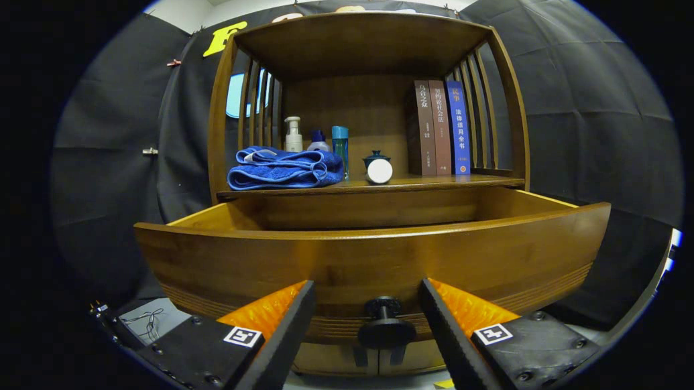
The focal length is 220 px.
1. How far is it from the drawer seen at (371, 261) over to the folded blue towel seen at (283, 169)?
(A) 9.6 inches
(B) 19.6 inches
A
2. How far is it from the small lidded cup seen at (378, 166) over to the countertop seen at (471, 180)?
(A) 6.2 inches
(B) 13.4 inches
A
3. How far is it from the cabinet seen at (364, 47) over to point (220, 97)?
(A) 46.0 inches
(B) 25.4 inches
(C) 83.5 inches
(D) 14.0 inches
D
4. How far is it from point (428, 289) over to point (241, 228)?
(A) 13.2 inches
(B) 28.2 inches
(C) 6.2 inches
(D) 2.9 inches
A
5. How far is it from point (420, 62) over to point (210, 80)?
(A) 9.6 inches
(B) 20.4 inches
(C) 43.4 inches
C
